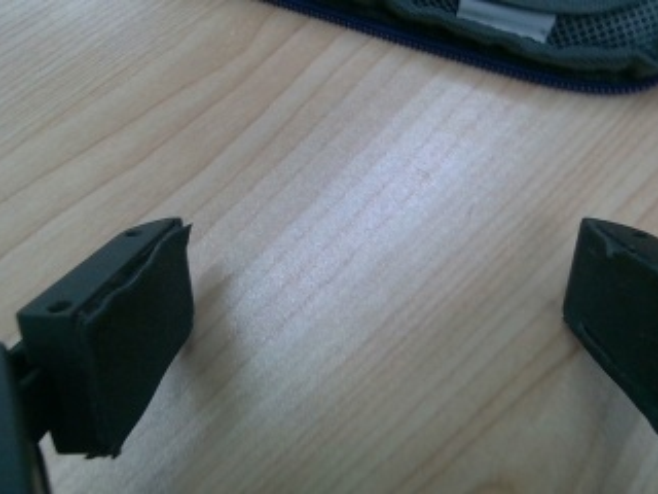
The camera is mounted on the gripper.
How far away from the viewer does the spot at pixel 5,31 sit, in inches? About 5.6 in
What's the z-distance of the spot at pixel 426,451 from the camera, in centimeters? About 9.2 cm
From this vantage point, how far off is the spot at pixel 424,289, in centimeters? About 10.4 cm
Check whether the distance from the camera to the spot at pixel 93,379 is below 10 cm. Yes
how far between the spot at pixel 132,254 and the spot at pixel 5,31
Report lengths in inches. About 4.5 in
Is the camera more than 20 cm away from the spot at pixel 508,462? No
